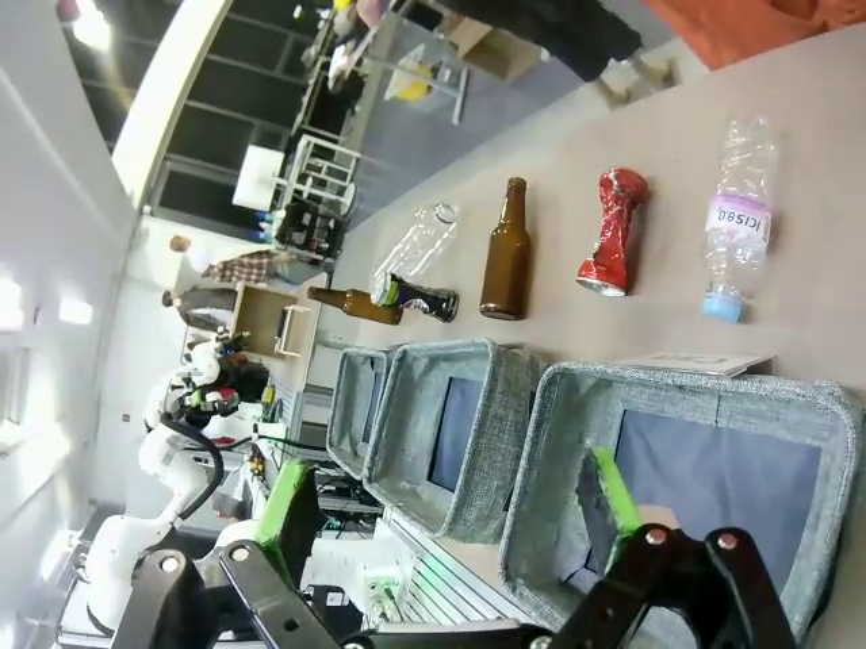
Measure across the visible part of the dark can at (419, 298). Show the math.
Physical span ~ 13.5 cm
Opposite edges: (375, 286), (456, 308)
Span in pixels = sqrt((456 - 375)**2 + (308 - 286)**2) = 84 px
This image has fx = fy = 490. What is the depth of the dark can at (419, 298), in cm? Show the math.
Distance = focal length * physical span / span in pixels = 490 * 13.5 / 84 = 78.8 cm
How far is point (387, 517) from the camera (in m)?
1.171
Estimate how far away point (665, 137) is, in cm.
45.6
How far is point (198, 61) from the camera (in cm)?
427.8
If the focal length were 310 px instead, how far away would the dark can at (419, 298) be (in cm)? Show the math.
Distance = focal length * physical span / span in pixels = 310 * 13.5 / 84 = 49.8 cm
